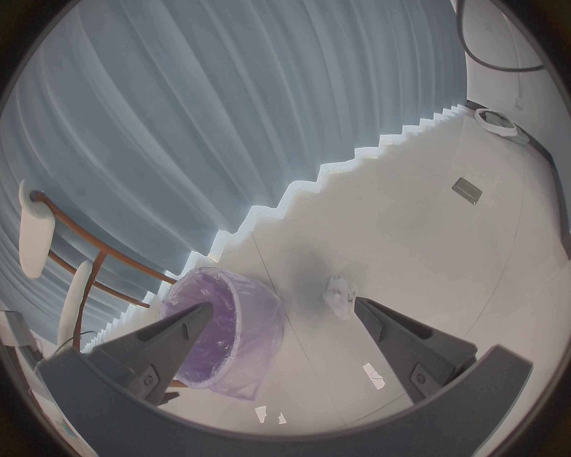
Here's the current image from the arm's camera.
<question>the camera and the point at (330, 94) less than 100 cm apart? Yes or no?</question>
<answer>Yes</answer>
<question>Would the point at (352, 268) be more than 70 cm from the camera in this shot? Yes or no?</question>
<answer>No</answer>
<question>Has the point at (321, 149) got more than 40 cm of space between it and the camera? Yes or no?</question>
<answer>Yes</answer>
<question>How far back from the point at (175, 305) is the point at (203, 297) along the optical axis (cm)? Just the number.</question>
<answer>4.8</answer>
